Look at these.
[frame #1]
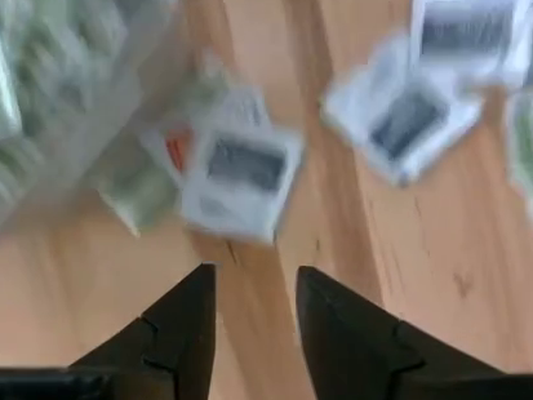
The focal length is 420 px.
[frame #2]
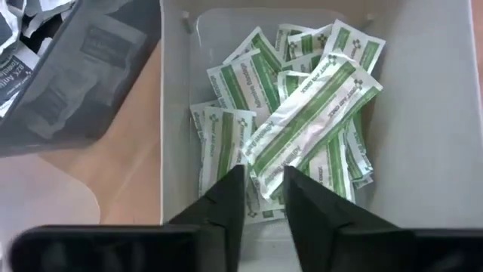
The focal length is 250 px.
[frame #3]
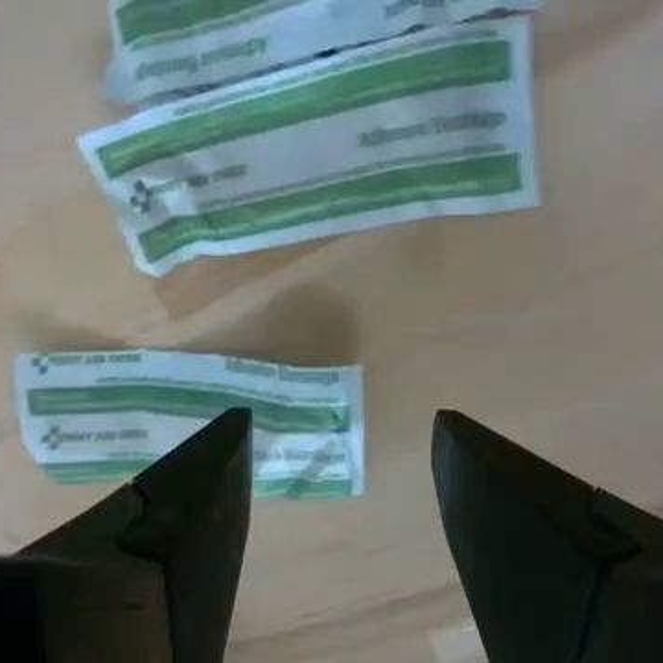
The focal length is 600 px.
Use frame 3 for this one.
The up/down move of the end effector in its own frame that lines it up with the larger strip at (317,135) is 0.052 m up.
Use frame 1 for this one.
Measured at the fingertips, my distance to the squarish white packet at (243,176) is 0.100 m.
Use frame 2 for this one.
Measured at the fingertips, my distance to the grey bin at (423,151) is 0.082 m.
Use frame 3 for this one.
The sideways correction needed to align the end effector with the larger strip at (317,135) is 0.007 m to the left.
